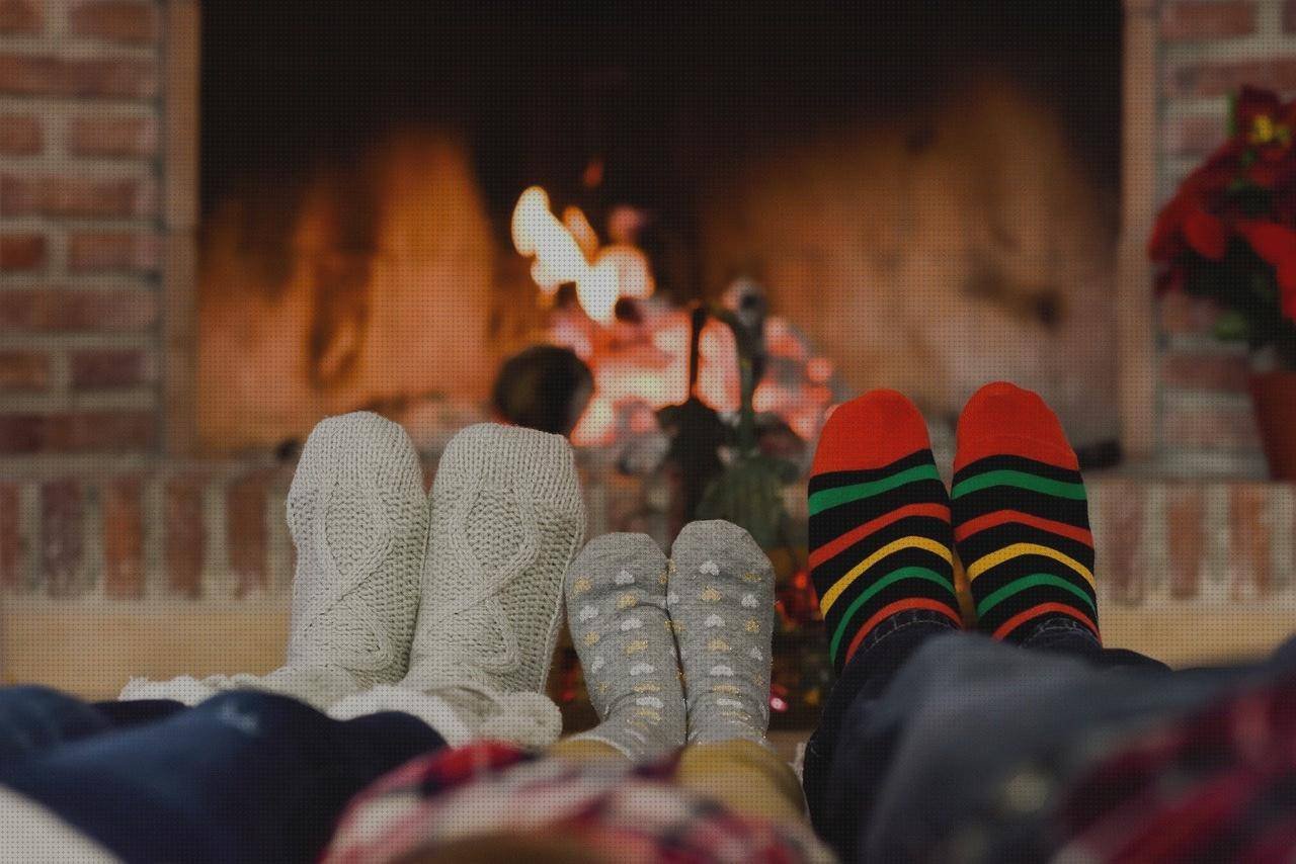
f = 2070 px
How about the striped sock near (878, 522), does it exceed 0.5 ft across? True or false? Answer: false
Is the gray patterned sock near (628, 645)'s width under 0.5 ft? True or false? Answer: true
